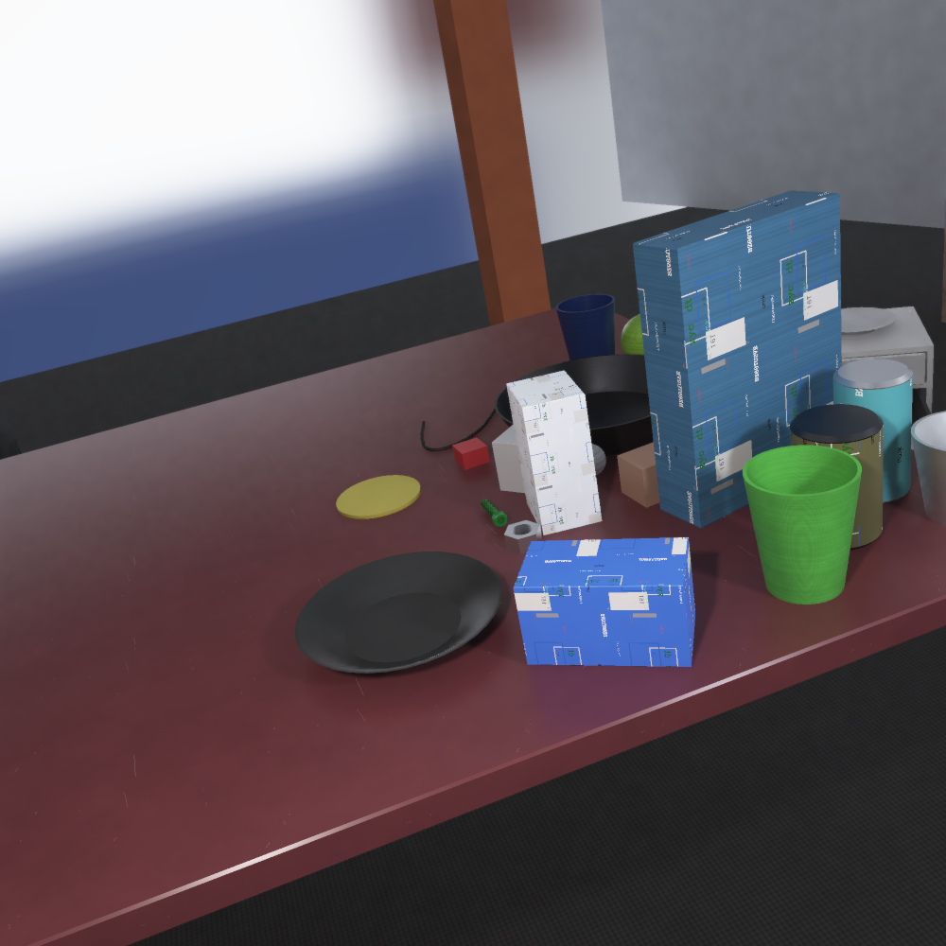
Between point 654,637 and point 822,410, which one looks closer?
point 654,637

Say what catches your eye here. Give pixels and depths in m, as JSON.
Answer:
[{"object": "block", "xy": [471, 453], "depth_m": 1.101}, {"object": "box", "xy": [737, 341], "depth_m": 0.847}]

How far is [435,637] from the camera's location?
0.804 metres

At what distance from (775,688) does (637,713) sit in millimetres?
115

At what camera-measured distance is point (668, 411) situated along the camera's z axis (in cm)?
87.1

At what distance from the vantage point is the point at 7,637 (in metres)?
0.942

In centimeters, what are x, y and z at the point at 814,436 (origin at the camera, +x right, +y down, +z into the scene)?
(28.2, -3.0, 78.3)

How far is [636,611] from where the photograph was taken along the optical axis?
705mm

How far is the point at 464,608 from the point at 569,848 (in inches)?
34.57

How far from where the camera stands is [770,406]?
0.894m

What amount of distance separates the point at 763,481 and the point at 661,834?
3.114 feet

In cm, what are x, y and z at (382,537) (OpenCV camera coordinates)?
(-9.4, 6.8, 99.1)

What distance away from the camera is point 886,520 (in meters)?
0.850

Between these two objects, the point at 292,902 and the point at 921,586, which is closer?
the point at 921,586

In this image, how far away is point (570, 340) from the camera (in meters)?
1.264

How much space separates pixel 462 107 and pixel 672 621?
1.996 meters

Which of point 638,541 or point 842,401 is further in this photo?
point 842,401

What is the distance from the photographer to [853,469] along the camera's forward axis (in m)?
0.741
